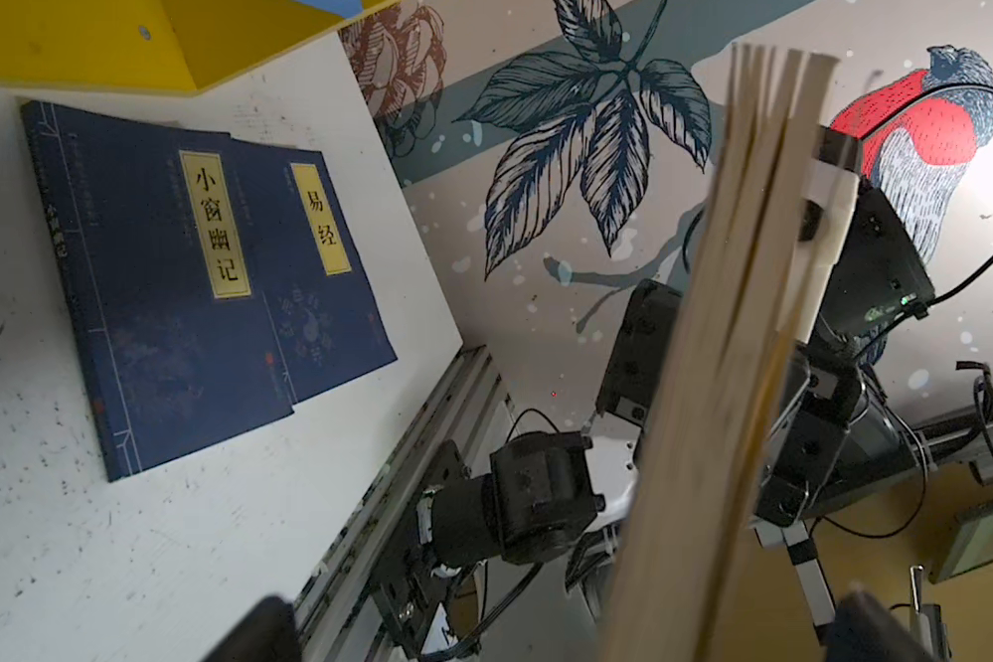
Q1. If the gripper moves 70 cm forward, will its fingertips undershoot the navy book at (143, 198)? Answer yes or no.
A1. No

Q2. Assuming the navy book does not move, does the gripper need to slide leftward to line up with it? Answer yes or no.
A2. Yes

